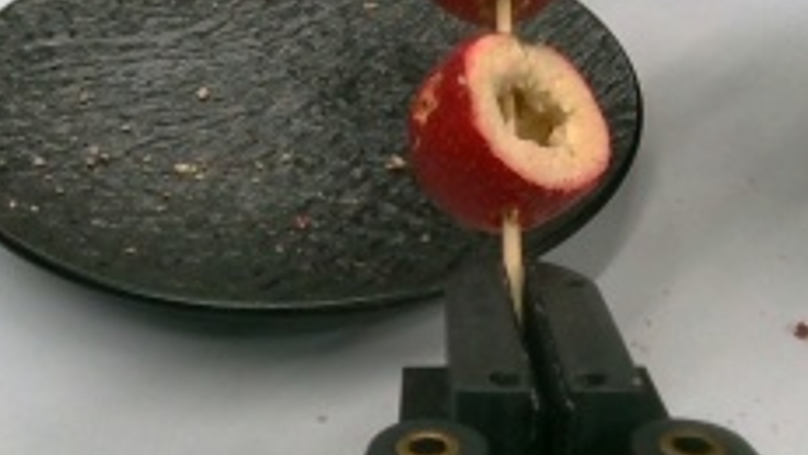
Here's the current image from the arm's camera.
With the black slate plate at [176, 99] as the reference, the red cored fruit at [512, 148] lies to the right in the picture.
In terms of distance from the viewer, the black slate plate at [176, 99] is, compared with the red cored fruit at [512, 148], farther.
